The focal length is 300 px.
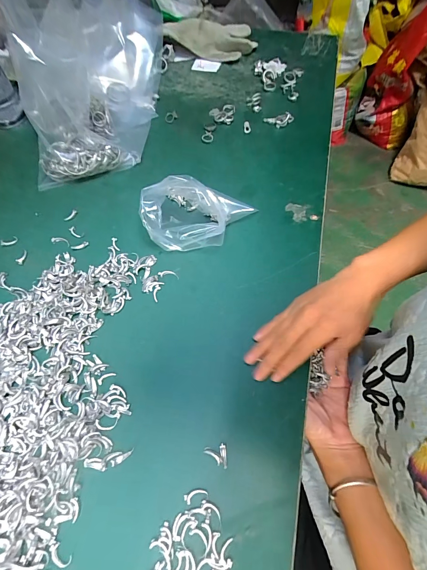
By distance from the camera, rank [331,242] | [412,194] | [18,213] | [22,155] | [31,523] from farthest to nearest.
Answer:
[412,194] > [331,242] > [22,155] > [18,213] > [31,523]

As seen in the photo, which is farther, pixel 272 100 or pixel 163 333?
pixel 272 100

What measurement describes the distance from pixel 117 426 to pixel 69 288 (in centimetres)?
17.1

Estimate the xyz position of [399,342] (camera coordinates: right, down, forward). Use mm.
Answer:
(136, 42, 217)

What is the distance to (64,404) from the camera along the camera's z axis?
30.6 cm

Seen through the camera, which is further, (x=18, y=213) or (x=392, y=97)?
(x=392, y=97)

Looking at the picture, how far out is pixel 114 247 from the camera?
394mm

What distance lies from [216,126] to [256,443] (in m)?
0.471

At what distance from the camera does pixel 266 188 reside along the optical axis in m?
0.433

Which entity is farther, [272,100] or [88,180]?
[272,100]

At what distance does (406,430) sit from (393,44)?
1665 millimetres

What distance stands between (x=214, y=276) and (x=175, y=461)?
8.10 inches

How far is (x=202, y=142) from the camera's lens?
0.485 meters

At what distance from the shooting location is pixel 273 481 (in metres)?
0.282

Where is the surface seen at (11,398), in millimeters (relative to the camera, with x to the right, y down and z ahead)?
(-211, 119, 309)

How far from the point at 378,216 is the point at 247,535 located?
1.342m

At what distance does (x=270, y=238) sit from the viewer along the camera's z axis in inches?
15.76

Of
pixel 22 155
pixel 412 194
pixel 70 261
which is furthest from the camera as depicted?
pixel 412 194

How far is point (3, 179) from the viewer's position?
0.458 meters

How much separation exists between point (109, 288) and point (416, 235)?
0.360m

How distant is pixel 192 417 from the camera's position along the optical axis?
0.307 m

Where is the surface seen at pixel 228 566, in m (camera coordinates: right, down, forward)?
(0.013, 0.239, 0.251)

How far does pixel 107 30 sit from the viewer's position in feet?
1.700
